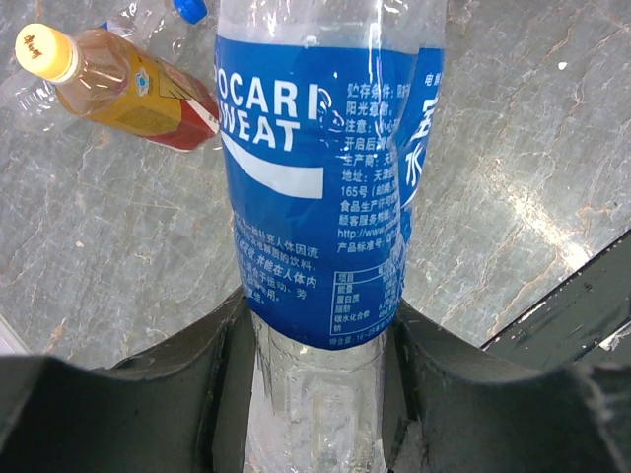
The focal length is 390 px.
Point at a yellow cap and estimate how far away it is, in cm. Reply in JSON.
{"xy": [44, 51], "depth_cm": 23.0}
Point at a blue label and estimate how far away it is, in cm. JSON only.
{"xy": [312, 113], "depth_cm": 7.3}
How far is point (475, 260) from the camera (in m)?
0.371
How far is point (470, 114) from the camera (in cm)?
36.1
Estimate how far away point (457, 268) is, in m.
0.375
